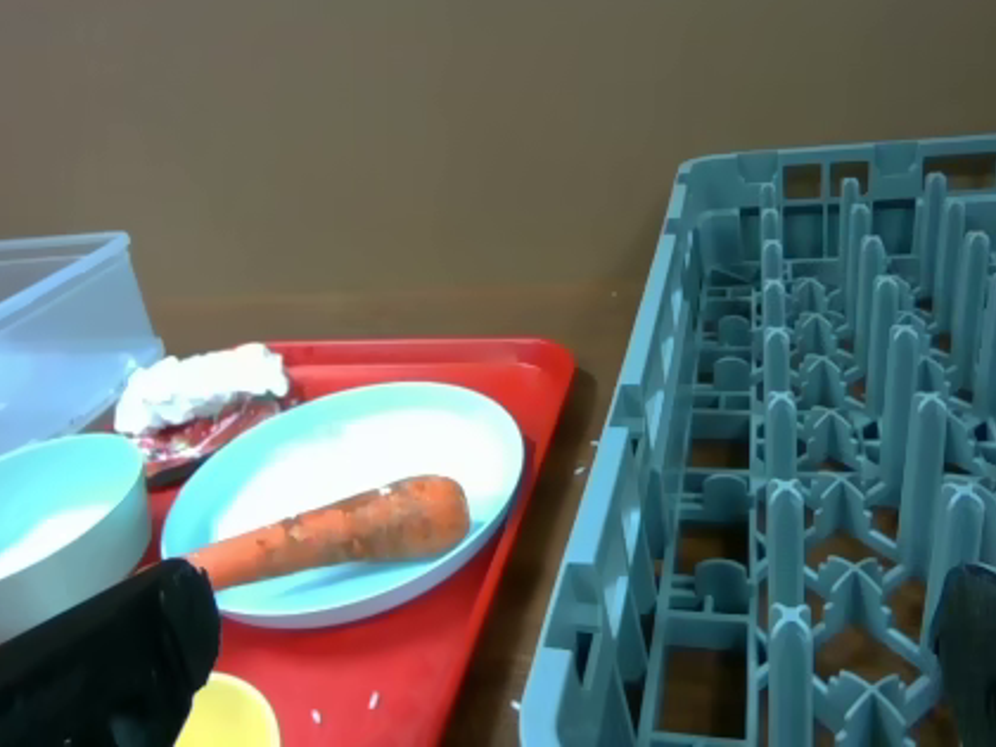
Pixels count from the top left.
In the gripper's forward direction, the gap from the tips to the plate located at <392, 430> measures 12.6 inches.
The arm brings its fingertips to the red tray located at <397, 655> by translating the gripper 2.9 inches to the left, 7.3 inches down and 6.2 inches forward.
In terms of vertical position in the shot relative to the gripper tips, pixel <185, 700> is further down.
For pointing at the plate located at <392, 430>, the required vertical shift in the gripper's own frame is down.
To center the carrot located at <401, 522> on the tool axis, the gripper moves 3.0 inches to the left and 6.0 inches down.
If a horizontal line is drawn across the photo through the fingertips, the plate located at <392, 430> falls above it.
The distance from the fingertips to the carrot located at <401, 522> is 10.4 inches.
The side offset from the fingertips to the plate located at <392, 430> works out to 4.3 inches to the left.
